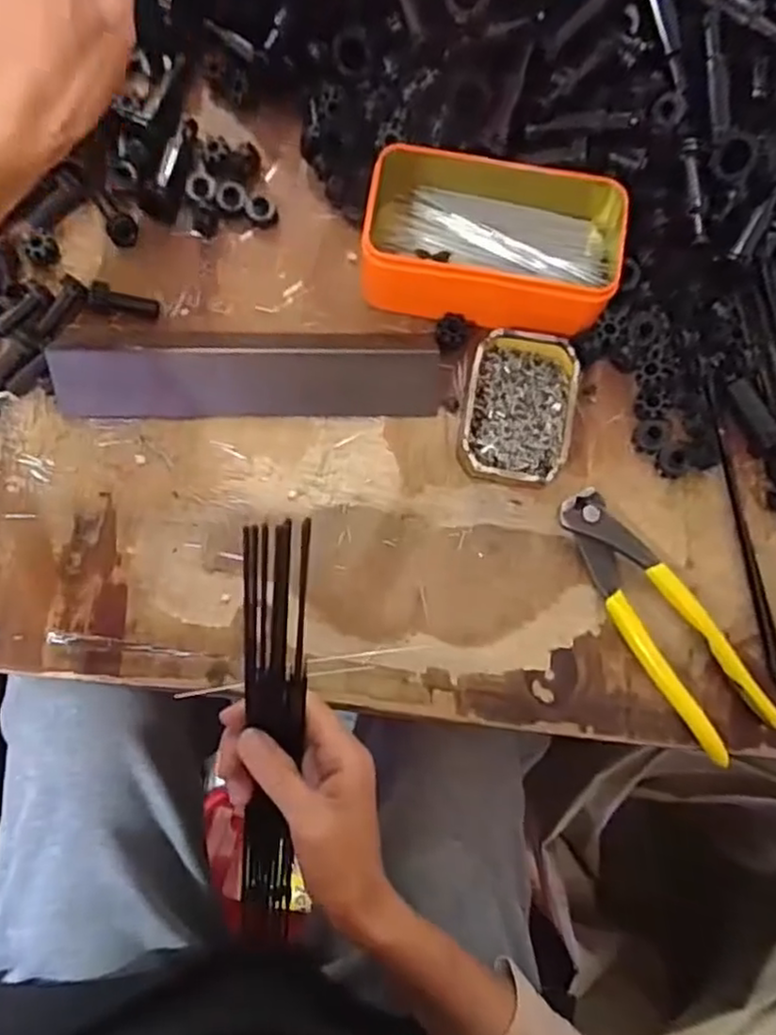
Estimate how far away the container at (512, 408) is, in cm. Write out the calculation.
Edge pixels: (531, 334), (507, 483)
Actual size ≈ 8.8 cm
Apparent size = sqrt((531 - 507)^2 + (483 - 334)^2) = 151 px
Focal length ≈ 680 px
Depth = focal length * actual size / apparent size = 680 * 8.8 / 151 = 39.6 cm
